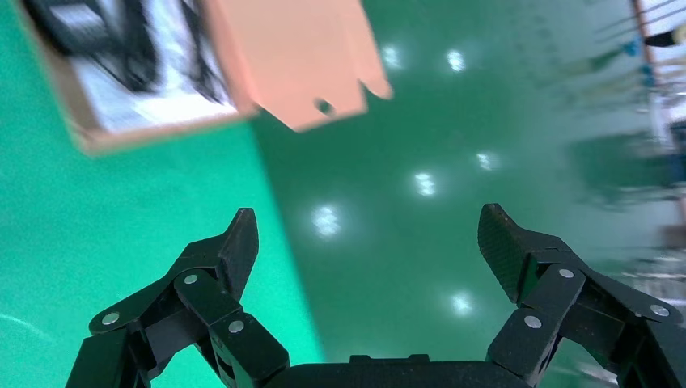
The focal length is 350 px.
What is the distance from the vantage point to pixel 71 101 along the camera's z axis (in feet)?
1.115

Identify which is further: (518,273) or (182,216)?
(182,216)

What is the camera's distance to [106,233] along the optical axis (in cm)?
34.5

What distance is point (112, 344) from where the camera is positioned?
0.256 feet

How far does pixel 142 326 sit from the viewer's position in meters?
0.088

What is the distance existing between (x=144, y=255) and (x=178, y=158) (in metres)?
0.110

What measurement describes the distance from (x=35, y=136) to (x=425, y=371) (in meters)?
0.408

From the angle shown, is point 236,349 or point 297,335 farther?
point 297,335

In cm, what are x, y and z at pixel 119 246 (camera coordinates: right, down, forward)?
(-22.5, 4.9, 34.9)

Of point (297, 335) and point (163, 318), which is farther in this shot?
point (297, 335)

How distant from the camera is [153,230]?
0.369 meters

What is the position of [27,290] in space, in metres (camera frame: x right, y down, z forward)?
(-0.277, 0.081, 0.305)

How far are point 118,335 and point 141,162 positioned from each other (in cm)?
34.0

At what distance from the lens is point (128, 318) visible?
0.086 m

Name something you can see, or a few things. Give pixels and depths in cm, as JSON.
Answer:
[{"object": "box", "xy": [81, 133], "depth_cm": 34.3}]

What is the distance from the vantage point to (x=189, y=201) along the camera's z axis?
0.393 m

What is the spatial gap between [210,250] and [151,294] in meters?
0.023

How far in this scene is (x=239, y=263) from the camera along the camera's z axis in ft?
0.413
